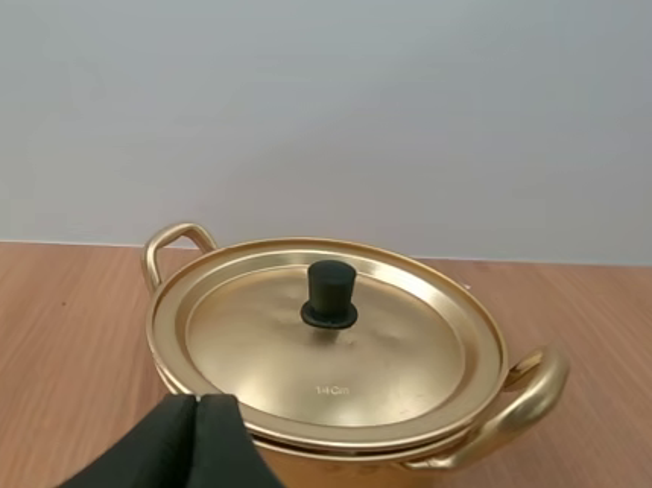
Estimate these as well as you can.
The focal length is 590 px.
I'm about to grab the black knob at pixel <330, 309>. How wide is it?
Roughly 19 mm.
